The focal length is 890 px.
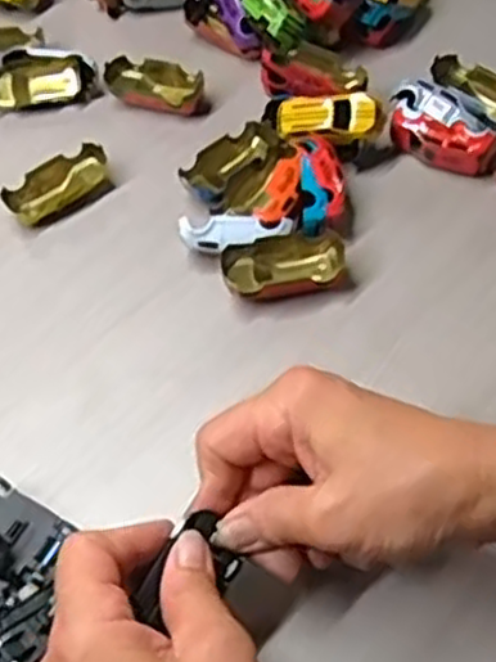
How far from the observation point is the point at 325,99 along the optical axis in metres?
0.51

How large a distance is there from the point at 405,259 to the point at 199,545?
20.8cm

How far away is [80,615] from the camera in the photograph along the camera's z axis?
0.31 m

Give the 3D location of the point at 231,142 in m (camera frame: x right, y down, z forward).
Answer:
(-0.010, -0.116, 0.542)

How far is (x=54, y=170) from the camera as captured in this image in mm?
540

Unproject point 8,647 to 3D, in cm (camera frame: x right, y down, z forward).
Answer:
(-9.5, 12.6, 37.1)

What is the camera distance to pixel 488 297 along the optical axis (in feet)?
1.54

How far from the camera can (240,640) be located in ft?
1.01

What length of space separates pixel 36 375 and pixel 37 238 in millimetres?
91

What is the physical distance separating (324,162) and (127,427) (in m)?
0.18

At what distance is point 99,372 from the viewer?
0.47 metres

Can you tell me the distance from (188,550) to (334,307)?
0.17 m

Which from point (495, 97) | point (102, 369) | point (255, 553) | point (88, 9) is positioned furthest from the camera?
point (88, 9)

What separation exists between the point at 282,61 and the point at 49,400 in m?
0.25

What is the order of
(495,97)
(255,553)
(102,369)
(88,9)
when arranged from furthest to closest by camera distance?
(88,9), (495,97), (102,369), (255,553)

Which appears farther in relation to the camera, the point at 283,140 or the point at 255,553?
the point at 283,140

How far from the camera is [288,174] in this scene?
0.49 metres

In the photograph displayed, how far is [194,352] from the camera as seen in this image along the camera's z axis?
18.55 inches

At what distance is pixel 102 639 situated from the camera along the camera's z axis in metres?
0.30

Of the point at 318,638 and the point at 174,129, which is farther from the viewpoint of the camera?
the point at 174,129

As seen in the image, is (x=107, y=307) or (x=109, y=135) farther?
(x=109, y=135)

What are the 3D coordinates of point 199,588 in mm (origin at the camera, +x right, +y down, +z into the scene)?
(-17, 93, 334)
